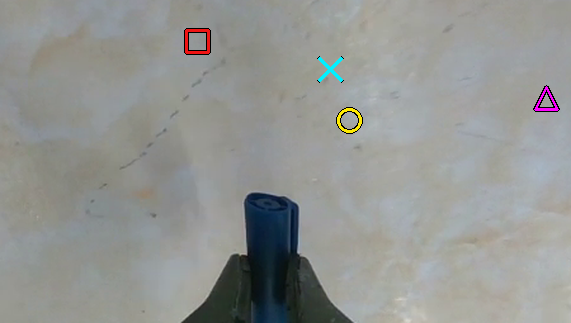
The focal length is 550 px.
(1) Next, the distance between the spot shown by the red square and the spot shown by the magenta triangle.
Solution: About 13.3 cm.
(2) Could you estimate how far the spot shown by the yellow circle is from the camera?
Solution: Approximately 19.5 cm.
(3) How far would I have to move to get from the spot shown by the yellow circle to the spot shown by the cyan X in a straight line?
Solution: The distance is about 2.0 cm.
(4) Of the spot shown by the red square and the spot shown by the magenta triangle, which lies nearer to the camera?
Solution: The spot shown by the red square is nearer the lens.
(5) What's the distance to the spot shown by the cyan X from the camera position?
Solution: Somewhere near 18.7 cm.
